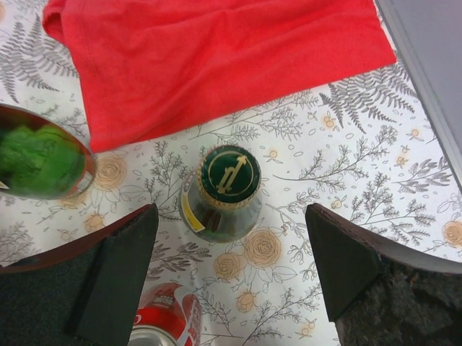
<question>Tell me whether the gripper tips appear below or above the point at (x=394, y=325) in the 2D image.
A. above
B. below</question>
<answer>A</answer>
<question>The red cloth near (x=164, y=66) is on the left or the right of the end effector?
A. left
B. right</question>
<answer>A</answer>
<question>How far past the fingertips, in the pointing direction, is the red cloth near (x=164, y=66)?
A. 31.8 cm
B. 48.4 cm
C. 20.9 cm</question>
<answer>C</answer>
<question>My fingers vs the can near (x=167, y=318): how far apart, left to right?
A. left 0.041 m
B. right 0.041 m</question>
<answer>A</answer>
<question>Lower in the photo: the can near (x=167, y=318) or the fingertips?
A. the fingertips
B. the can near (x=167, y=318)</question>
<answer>B</answer>
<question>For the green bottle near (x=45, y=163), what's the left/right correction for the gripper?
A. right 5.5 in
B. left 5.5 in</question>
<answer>B</answer>
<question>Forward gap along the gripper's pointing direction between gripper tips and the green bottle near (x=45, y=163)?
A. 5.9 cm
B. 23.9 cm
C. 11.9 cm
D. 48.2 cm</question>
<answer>A</answer>
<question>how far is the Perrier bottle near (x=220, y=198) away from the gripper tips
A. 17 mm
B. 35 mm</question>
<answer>B</answer>
